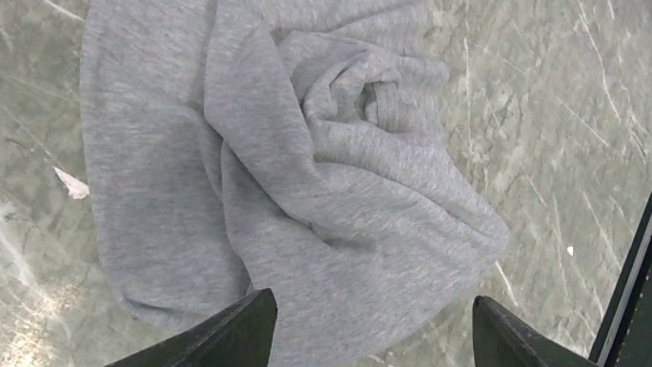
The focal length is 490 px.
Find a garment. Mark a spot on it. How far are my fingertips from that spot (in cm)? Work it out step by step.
Where the fingertips would meet: at (371, 304), depth: about 14.9 cm
Garment: at (263, 137), depth: about 25.3 cm
Ahead = object depth - fingertip depth = 25.3 - 14.9 = 10.4 cm
Right of the fingertips: about -6.0 cm
Down from the fingertips: about -7.4 cm
Total distance = sqrt(ahead^2 + right^2 + down^2) = sqrt(10.4^2 + (-6.0)^2 + (-7.4)^2) = 14.1 cm
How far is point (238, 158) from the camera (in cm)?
26.5
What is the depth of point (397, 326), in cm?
30.5
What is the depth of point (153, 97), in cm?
27.9
